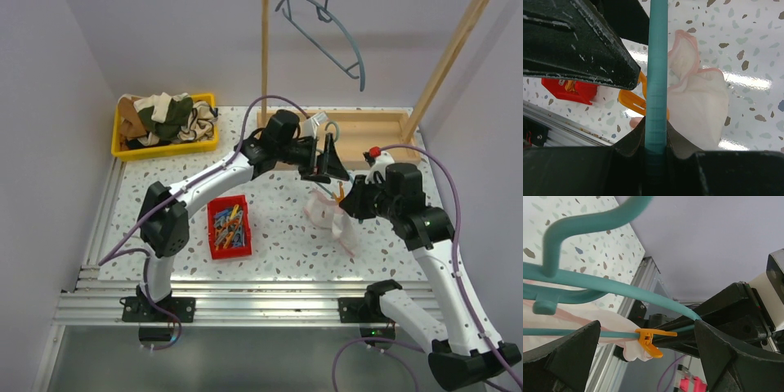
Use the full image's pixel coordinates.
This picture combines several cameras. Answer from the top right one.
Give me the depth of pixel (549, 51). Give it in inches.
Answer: About 2.9 inches
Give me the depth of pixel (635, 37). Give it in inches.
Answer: About 6.2 inches
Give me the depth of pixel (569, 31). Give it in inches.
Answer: About 2.7 inches
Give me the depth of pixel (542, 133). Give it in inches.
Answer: About 19.4 inches
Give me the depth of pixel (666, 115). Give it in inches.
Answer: About 3.3 inches
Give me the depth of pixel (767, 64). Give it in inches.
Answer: About 12.3 inches
